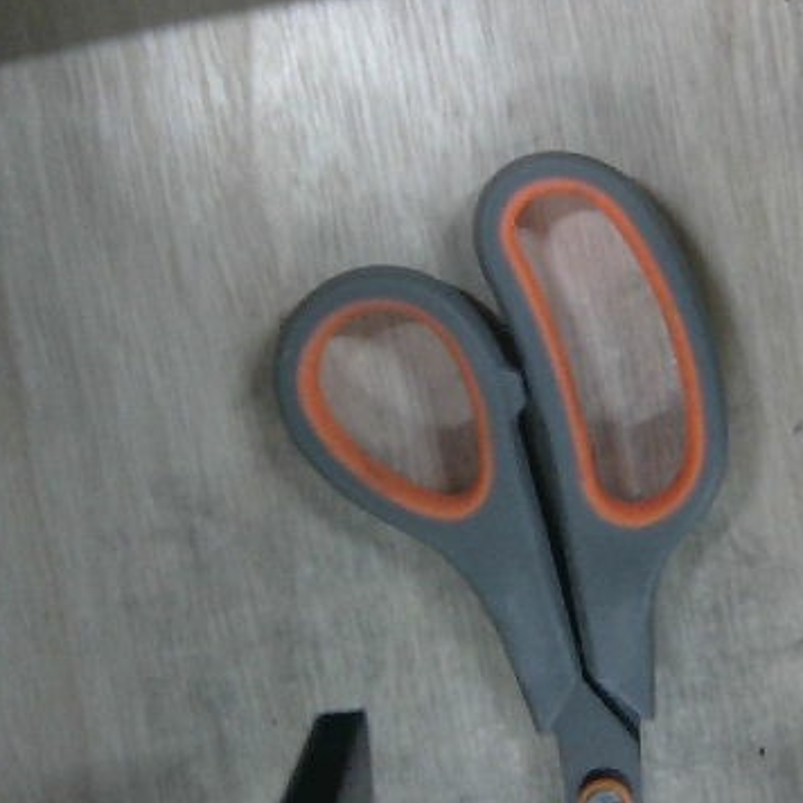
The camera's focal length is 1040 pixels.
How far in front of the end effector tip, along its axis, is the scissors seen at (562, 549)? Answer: 1.4 in.
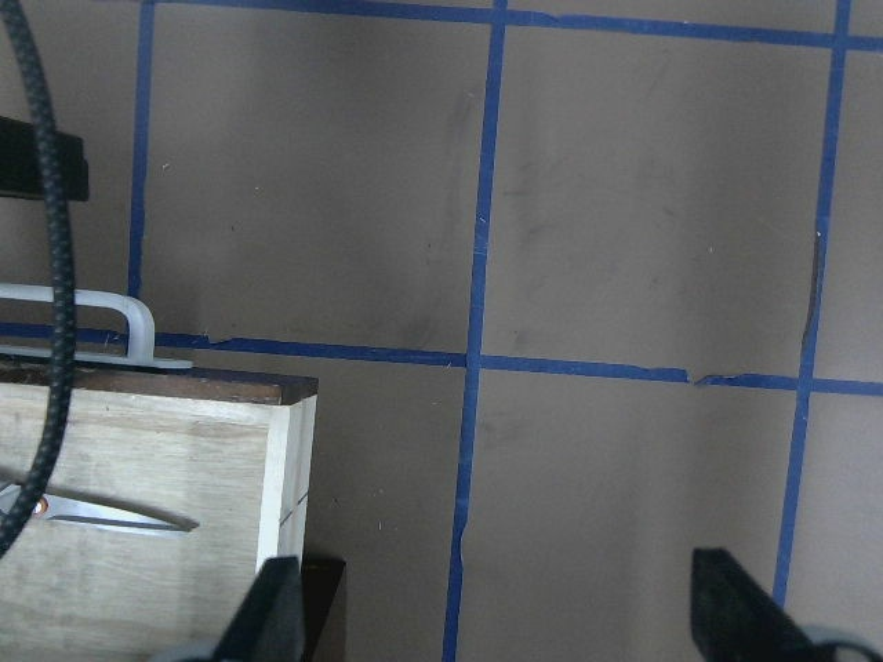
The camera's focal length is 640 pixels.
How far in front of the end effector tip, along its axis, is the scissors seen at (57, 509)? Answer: 7.0 in.
